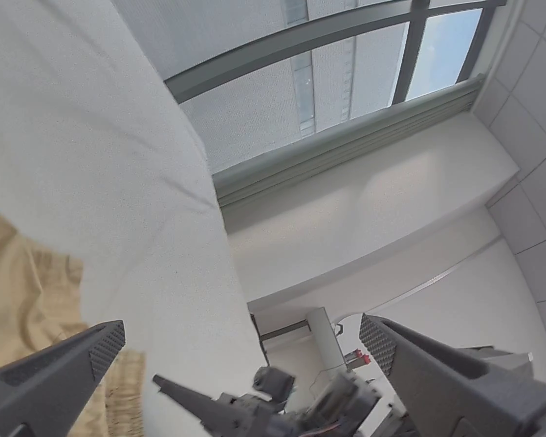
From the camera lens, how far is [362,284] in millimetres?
2447

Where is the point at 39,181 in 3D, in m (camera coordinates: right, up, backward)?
(-0.259, 0.037, -0.209)

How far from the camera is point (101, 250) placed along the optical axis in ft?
0.96

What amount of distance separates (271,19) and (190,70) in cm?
49.7

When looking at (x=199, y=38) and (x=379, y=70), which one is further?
(x=379, y=70)

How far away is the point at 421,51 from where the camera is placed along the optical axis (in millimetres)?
1517

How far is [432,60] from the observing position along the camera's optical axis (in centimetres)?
163.4

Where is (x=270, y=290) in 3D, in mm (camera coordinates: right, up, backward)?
(-16, -549, -1930)

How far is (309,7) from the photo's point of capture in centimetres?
107.4

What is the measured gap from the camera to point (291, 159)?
1782 mm

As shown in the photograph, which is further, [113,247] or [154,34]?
[154,34]

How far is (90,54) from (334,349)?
2.32m

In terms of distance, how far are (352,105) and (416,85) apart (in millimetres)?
680

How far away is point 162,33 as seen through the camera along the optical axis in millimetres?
914

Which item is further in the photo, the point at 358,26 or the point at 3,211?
the point at 358,26

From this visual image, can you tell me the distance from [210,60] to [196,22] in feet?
0.72

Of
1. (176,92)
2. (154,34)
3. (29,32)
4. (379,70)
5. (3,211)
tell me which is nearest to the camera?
(3,211)

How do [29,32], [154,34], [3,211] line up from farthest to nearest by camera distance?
[154,34], [29,32], [3,211]

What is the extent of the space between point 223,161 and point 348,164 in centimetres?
107.0

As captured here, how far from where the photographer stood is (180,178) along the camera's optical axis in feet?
2.52

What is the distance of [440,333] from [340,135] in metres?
2.17

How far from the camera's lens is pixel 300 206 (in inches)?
81.29

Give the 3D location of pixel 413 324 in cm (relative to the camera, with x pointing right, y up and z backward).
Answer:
(140.2, -104.8, -229.3)
